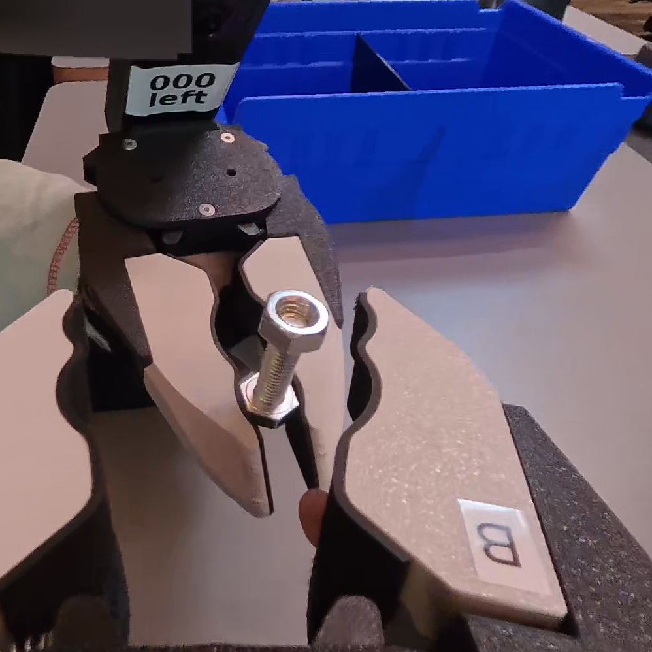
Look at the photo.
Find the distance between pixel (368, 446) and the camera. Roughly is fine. 3 in
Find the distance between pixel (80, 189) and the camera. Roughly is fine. 10 in
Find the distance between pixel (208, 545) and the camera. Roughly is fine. 9 in
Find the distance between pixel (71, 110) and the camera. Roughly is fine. 20 in
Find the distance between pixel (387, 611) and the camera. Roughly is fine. 3 in
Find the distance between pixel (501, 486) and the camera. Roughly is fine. 3 in
